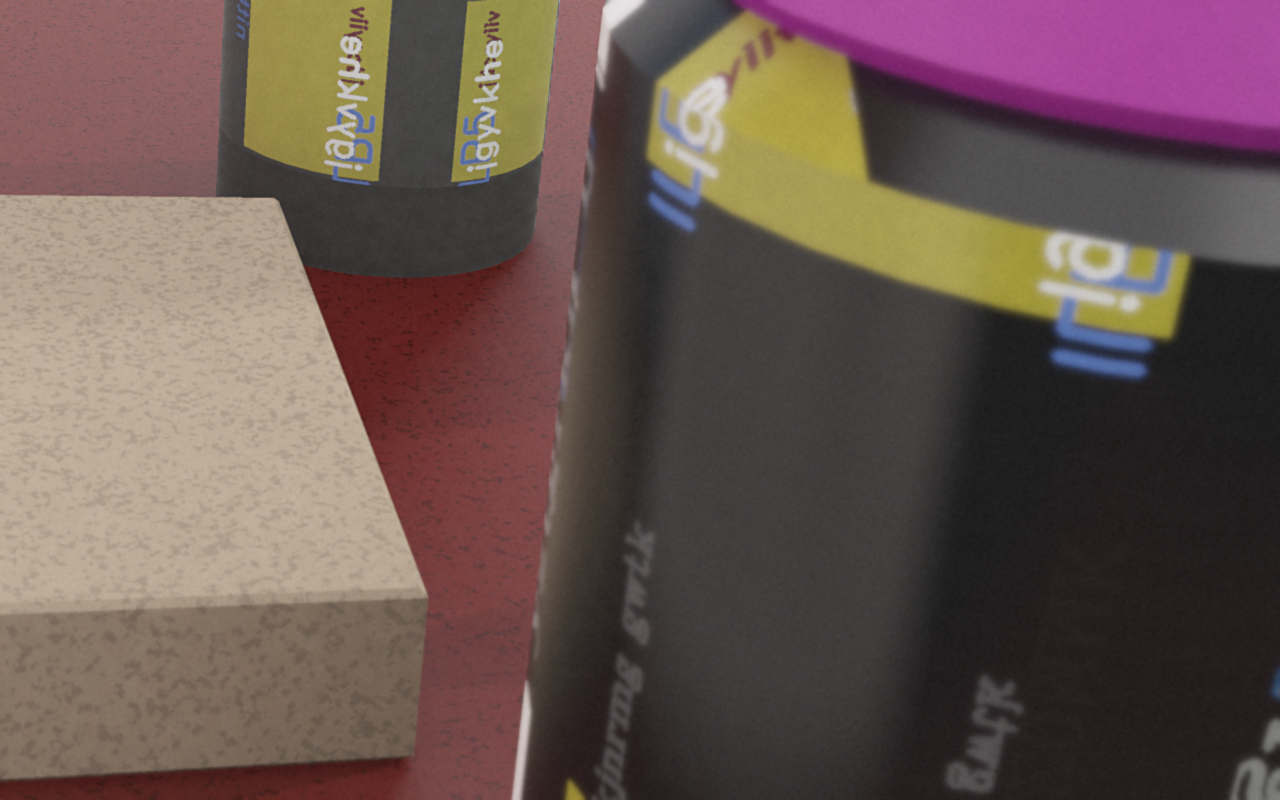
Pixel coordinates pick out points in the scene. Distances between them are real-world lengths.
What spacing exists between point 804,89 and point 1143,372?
0.085 ft

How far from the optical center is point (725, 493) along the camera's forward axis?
151 mm

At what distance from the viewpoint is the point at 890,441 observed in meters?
0.142

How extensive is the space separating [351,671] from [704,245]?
114mm

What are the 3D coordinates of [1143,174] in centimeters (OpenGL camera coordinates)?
(2.8, 1.3, -13.4)

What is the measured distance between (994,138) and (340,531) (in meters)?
0.134

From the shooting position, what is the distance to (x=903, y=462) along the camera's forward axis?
0.142m

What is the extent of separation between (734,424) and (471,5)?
0.723 ft

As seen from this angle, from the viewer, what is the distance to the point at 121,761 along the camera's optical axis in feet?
0.809

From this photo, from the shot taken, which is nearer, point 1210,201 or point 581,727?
point 1210,201

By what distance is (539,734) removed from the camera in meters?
0.177

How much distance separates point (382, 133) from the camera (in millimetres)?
363

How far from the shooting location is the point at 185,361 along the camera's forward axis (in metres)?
0.290

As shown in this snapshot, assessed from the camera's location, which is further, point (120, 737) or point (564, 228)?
point (564, 228)

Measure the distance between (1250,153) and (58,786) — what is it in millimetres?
154

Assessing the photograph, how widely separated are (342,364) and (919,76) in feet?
0.700

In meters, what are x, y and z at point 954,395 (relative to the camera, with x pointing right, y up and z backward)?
(0.018, 0.000, -0.139)

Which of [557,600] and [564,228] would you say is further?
[564,228]

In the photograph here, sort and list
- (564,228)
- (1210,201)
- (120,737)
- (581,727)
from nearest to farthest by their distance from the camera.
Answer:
1. (1210,201)
2. (581,727)
3. (120,737)
4. (564,228)

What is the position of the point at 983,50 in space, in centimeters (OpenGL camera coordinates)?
(1.9, 1.9, -13.4)

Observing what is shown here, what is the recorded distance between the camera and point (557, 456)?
0.173 meters

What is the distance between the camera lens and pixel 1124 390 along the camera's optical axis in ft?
0.447

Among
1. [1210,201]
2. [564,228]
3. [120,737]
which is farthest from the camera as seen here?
[564,228]
